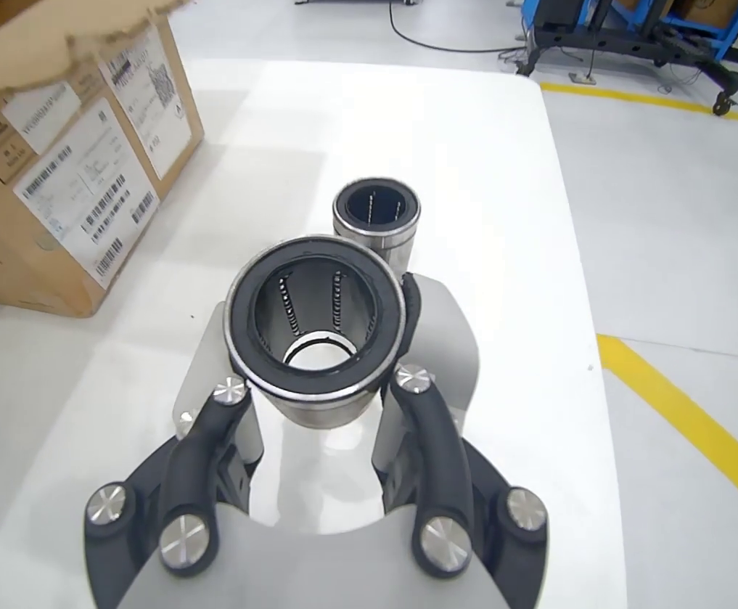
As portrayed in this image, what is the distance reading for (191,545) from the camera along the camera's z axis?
0.053 m

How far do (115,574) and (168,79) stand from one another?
1.189ft

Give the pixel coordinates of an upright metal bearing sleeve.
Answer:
[313, 311]

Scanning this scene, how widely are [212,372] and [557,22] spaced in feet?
7.523

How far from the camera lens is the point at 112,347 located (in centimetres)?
22.1

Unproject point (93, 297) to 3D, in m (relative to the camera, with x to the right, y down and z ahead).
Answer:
(-0.200, -0.005, 0.227)

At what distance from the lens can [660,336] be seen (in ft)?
3.107

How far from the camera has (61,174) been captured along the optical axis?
18.9 centimetres

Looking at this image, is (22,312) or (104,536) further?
(22,312)

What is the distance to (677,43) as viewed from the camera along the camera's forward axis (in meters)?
1.647

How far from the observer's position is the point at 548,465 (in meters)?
0.196

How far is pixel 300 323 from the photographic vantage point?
127 mm

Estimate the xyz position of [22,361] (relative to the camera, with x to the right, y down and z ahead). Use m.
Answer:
(-0.245, 0.041, 0.209)

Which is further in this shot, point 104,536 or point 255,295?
point 255,295

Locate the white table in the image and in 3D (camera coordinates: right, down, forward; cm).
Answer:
(460, 152), at (8.8, -14.9, 34.6)

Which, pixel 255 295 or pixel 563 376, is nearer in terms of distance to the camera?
pixel 255 295

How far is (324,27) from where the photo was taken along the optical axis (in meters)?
2.195

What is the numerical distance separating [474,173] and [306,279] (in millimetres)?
272

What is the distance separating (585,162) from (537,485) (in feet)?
4.978
